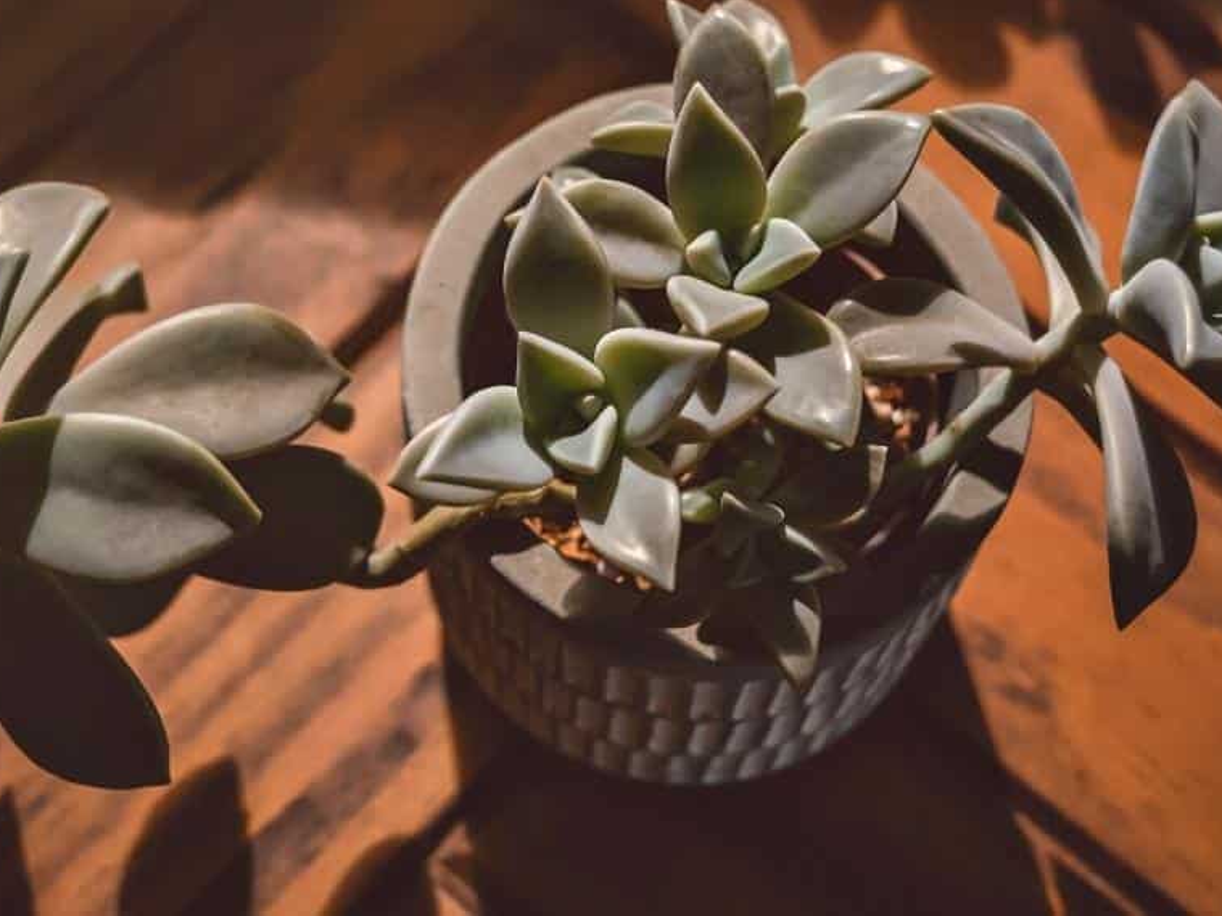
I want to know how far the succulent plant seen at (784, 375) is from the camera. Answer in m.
0.391m.
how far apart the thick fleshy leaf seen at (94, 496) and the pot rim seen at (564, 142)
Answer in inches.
4.7in.
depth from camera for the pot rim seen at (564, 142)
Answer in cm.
45.9cm.
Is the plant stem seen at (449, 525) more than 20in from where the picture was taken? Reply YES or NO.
NO.
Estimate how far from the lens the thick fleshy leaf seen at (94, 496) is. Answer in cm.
38.3cm.
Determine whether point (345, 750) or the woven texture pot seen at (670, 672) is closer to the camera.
The woven texture pot seen at (670, 672).
